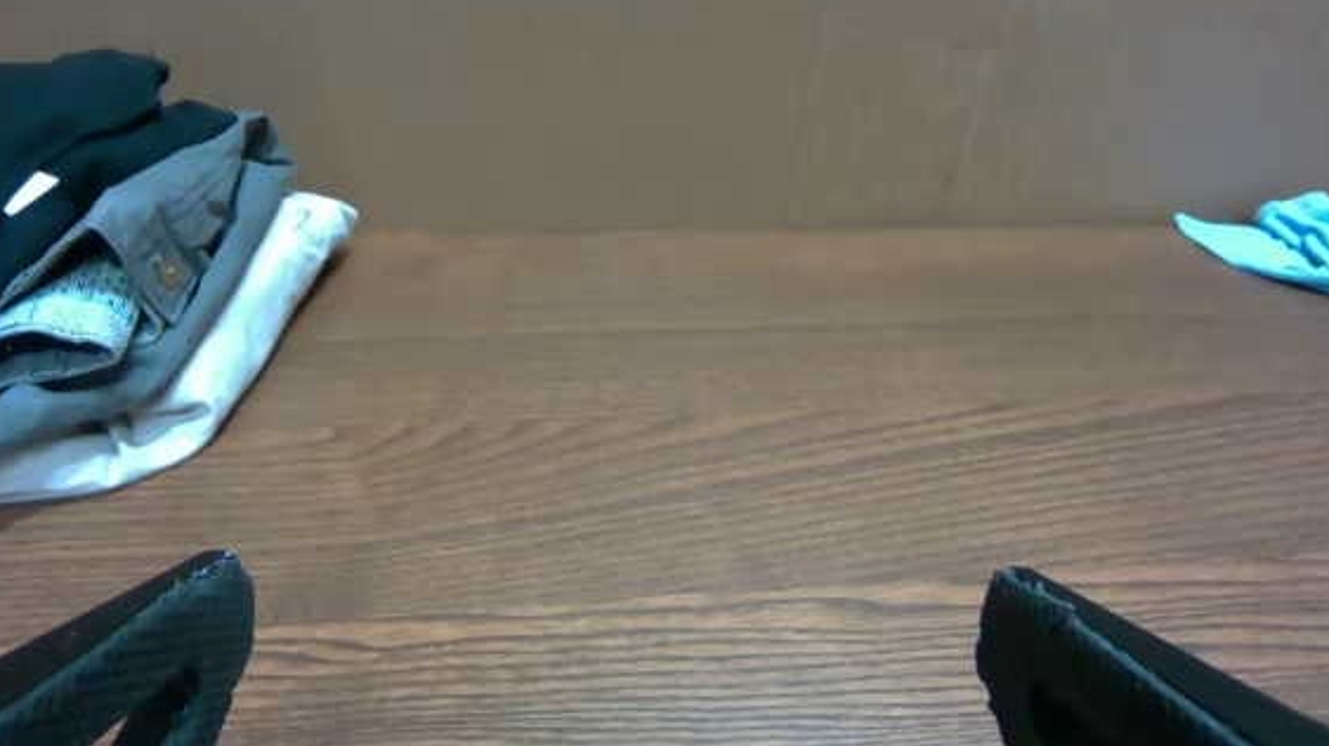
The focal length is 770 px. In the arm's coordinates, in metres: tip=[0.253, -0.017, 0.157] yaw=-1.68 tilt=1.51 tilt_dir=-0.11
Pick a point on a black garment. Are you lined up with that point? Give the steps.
Black garment: pixel (112, 156)
Going straight down, the gripper lands: below the image
Error right in the image ≈ -0.248 m
Error up in the image ≈ 0.296 m
Image right, in the arm's axes = (cos(yaw), sin(yaw)) = (cos(-1.68), sin(-1.68)) = (-0.109, -0.994)
Image up, in the arm's axes = (-sin(yaw), cos(yaw)) = (0.994, -0.109)
Move = error right × image right + error up × image up = -0.248 × (-0.109, -0.994) + 0.296 × (0.994, -0.109) = (0.321, 0.214) m
Target = tip + move = (0.253, -0.017) + (0.321, 0.214) = (0.574, 0.197) m
Length of the move = √(0.321² + 0.214²) = 0.386 m
Lined up (within 0.02 m)? 0.386 ≥ 0.02, so no
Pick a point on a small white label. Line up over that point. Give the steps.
Small white label: pixel (43, 180)
Going straight down, the gripper lands: below the image
Error right in the image ≈ -0.260 m
Error up in the image ≈ 0.263 m
Image right, in the arm's axes = (cos(yaw), sin(yaw)) = (cos(-1.68), sin(-1.68)) = (-0.109, -0.994)
Image up, in the arm's axes = (-sin(yaw), cos(yaw)) = (0.994, -0.109)
Move = error right × image right + error up × image up = -0.260 × (-0.109, -0.994) + 0.263 × (0.994, -0.109) = (0.290, 0.230) m
Target = tip + move = (0.253, -0.017) + (0.290, 0.230) = (0.543, 0.213) m
Length of the move = √(0.290² + 0.230²) = 0.370 m
Lined up to begin with (within 0.02 m)? 0.370 ≥ 0.02, so no
